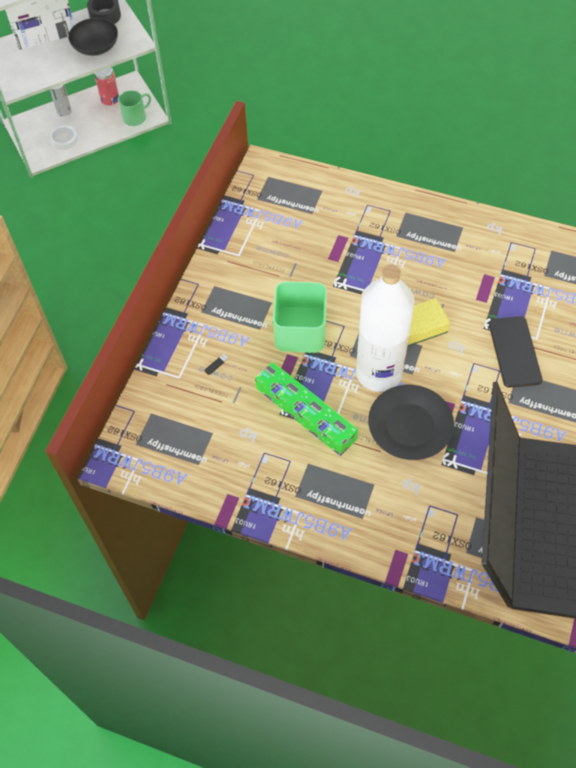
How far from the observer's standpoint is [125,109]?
324.2cm

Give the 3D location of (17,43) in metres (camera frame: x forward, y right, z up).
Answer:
(3.023, -0.873, 1.098)

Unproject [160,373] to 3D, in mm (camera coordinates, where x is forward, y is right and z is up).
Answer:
(1784, -243, 21)

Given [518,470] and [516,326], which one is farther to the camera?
[516,326]

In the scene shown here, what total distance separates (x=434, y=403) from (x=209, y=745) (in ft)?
2.67

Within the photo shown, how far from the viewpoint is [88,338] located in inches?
113.04

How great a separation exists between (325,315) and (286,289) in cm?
10.6

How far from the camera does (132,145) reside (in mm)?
3276

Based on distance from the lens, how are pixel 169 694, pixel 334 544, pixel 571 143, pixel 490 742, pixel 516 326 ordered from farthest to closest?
pixel 571 143
pixel 490 742
pixel 516 326
pixel 334 544
pixel 169 694

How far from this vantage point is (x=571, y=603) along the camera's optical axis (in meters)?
1.53

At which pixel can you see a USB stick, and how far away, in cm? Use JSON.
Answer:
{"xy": [216, 364], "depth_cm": 178.1}

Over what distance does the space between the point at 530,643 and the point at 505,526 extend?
39.00 inches

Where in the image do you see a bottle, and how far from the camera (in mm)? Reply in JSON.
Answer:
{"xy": [384, 331], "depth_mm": 1577}

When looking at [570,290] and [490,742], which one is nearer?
[570,290]

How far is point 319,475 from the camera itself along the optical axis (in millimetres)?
1670

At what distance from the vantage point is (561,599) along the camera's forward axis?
5.036 feet

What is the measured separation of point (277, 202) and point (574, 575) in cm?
96.7

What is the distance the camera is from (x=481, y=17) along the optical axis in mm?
3573

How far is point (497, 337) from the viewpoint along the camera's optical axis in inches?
70.82
